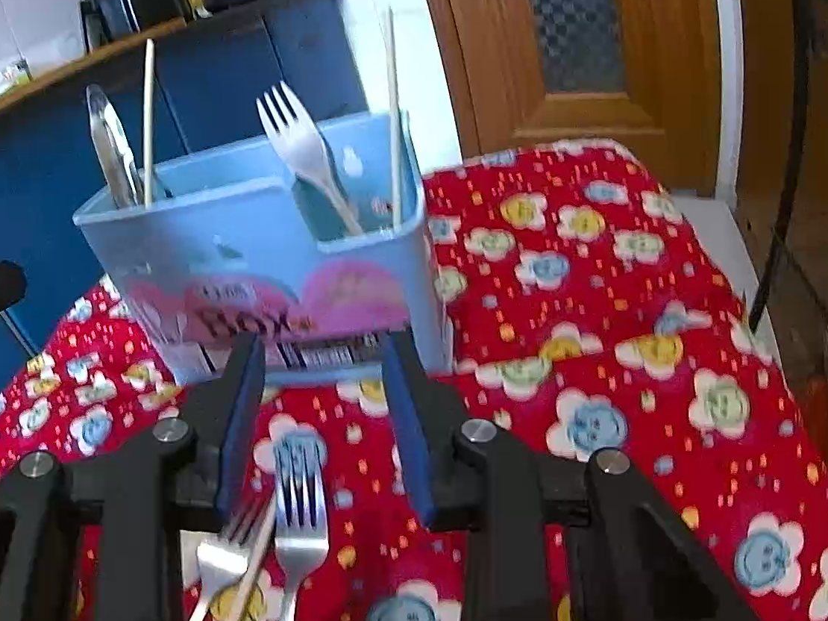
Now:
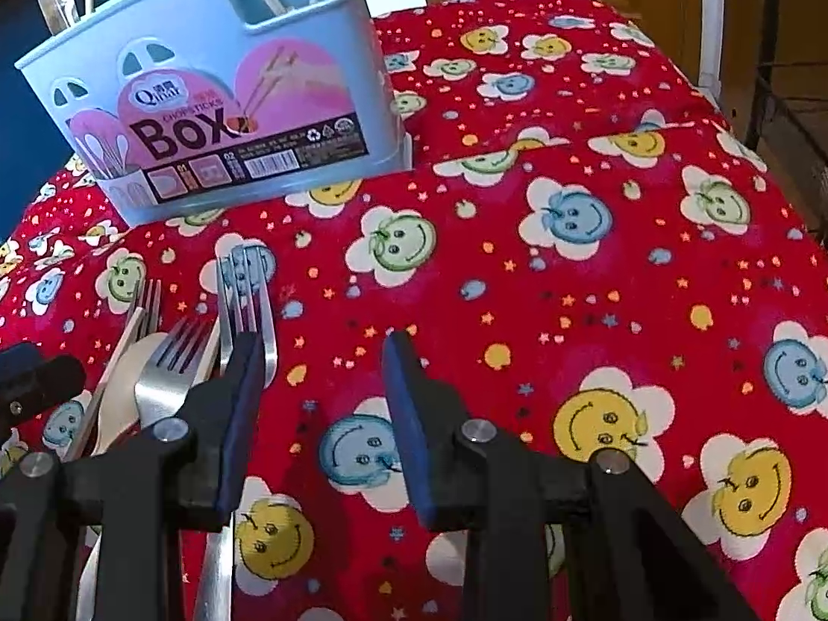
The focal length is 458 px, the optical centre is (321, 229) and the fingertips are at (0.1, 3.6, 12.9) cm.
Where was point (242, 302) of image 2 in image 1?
[296, 485]
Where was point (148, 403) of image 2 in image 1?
[209, 568]
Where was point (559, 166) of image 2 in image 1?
[587, 378]
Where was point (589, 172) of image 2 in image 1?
[613, 386]
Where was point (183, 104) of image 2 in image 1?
[249, 303]
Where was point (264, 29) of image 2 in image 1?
[335, 251]
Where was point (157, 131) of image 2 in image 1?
[219, 318]
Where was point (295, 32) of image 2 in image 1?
[364, 255]
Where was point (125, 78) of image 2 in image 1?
[192, 268]
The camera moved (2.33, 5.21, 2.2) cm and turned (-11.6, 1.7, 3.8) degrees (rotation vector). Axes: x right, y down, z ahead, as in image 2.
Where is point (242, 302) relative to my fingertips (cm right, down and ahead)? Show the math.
In image 1: (296, 485)
Lens distortion: too large to triangulate
Depth ~ 20.1 cm
Right of the camera = (x - centre x) * depth / focal length = (242 - 321) * 20.1 / 458 = -3.5 cm
Down from the camera = (y - centre y) * depth / focal length = (302 - 229) * 20.1 / 458 = 3.2 cm
Offset = (right, down, depth) - fingertips = (-3.5, 3.2, 20.1) - (0.1, 3.6, 12.9) = (-3.6, -0.4, 7.2) cm
Is that point where the fingertips would close? no
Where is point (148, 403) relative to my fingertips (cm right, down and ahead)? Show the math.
In image 1: (209, 568)
Lens distortion: significant, but it mostly cancels in the depth
Corrected for the turn = (209, 568) rotated by (11.6, -1.7, -3.8) degrees = (226, 449)
Disparity in x = 226 - 148 = 78 px
Pixels from centre = 226 - 321 = -95 px
Depth = (focal length * move right - pixels from centre * move ahead) / disparity = (458 * 2.33 - (-95) * 2.2) / 78 = (1067.14 - (-209)) / 78 = 1276.14 / 78 = 16.4 cm
Right of the camera ~ -6.9 cm
Down from the camera ~ 6.9 cm
Offset = (right, down, depth) - fingertips = (-6.9, 6.9, 16.4) - (0.1, 3.6, 12.9) = (-7.0, 3.3, 3.5) cm
Is that point where the fingertips would close? no
